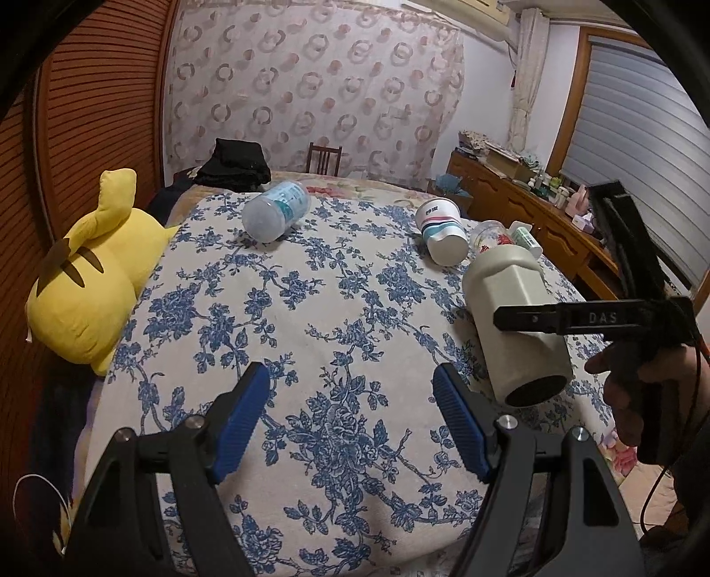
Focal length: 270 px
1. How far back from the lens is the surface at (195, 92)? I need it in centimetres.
128.9 centimetres from the camera.
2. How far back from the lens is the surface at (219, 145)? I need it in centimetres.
102.7 centimetres from the camera.
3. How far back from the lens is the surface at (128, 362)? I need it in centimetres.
14.7 centimetres from the camera.
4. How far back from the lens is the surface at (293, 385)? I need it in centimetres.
17.6 centimetres from the camera.
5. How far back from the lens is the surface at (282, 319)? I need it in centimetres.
21.9 centimetres from the camera.
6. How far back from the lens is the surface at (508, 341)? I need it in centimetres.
17.8 centimetres from the camera.
